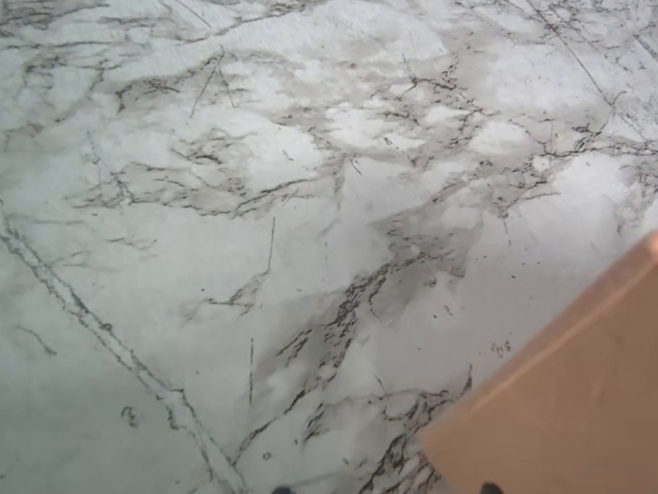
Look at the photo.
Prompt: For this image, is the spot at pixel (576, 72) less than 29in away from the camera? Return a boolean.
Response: True

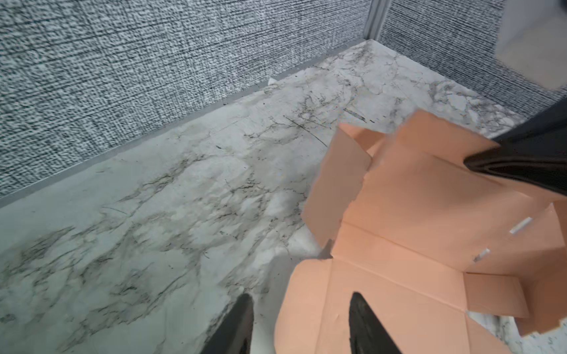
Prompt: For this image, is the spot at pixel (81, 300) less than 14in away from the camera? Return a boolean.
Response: True

